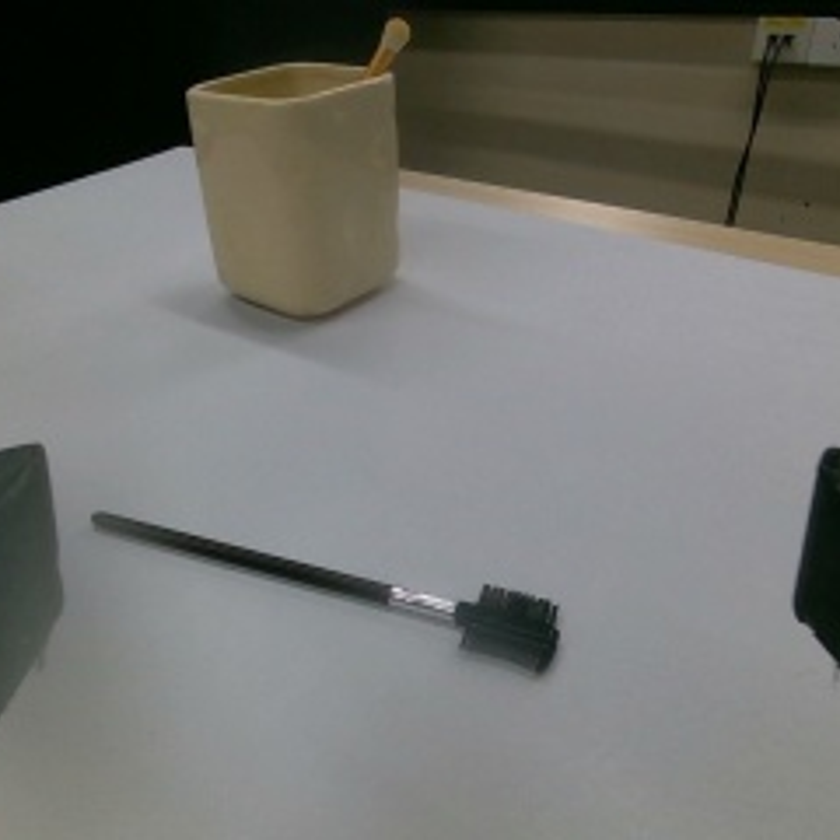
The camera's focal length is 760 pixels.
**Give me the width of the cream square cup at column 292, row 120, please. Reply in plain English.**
The cream square cup at column 292, row 120 is roughly 9.9 centimetres across.

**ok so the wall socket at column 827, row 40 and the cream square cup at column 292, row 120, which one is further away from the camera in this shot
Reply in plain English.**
Looking at the wall socket at column 827, row 40 and the cream square cup at column 292, row 120, the one further back is the wall socket.

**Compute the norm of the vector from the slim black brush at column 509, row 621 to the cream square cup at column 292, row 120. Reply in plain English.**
The actual distance between the slim black brush at column 509, row 621 and the cream square cup at column 292, row 120 is close to 23.3 centimetres.

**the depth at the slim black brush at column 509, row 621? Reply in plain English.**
The camera is separated from the slim black brush at column 509, row 621 by 21.6 centimetres.

